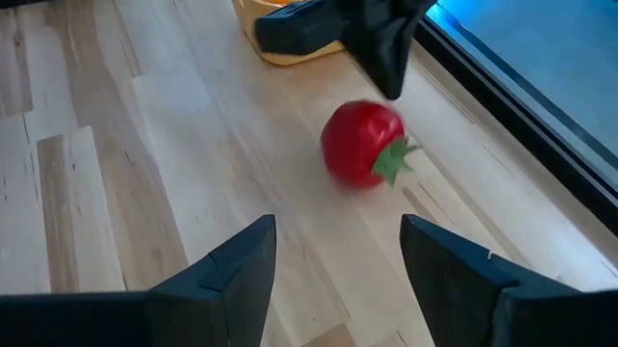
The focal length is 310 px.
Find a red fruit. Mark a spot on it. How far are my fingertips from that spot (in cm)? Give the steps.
Where the fingertips would meet: pixel (345, 228), depth ≈ 10.9 cm
Red fruit: pixel (365, 148), depth ≈ 22.1 cm
Forward = object depth - fingertip depth = 22.1 - 10.9 = 11.2 cm
Right of the fingertips ≈ 2.5 cm
Down from the fingertips ≈ -3.7 cm
Distance = sqrt(forward^2 + right^2 + down^2) = sqrt(11.2^2 + 2.5^2 + (-3.7)^2) = 12.1 cm
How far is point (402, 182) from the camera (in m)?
0.27
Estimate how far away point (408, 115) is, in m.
0.32
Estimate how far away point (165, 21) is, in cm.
36.8
